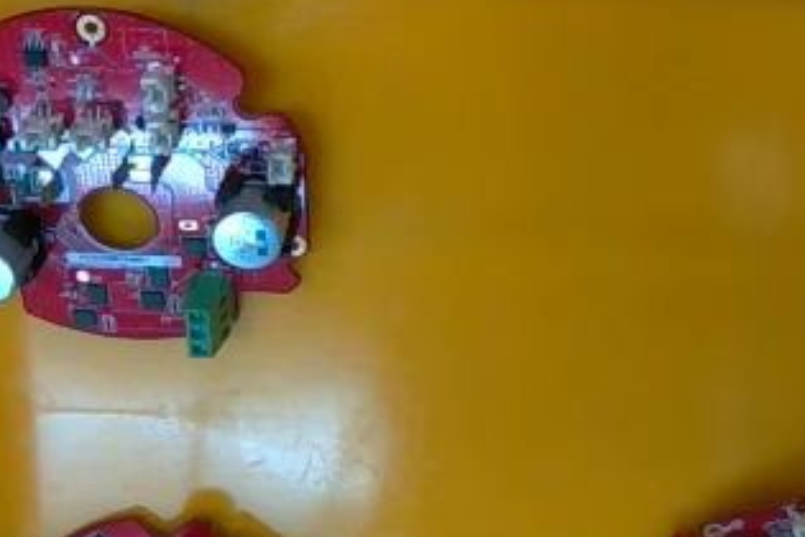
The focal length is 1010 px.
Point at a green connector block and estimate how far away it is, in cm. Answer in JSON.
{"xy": [208, 305], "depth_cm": 24.1}
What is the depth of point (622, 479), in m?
0.29
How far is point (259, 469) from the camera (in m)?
0.28
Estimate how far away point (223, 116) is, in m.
0.23
